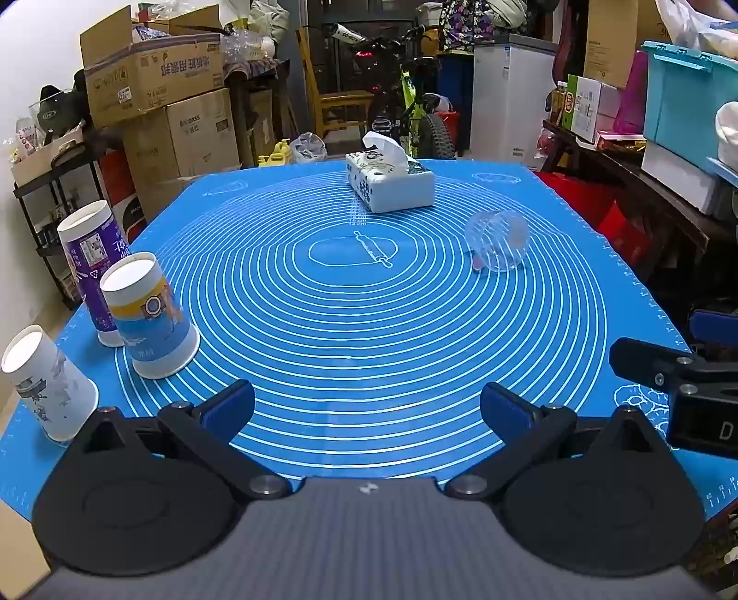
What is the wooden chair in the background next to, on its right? A bicycle
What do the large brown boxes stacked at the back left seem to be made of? Cardboard
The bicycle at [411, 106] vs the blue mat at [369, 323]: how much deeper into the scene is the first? 32.9in
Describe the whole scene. A black gripper reaches over a table covered with a blue mat printed with white rings. A few items, including paper cups and a tissue box, sit on the mat. The room behind is cluttered with boxes, bags, furniture and a bicycle.
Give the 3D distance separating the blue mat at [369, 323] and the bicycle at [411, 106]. 44.2in
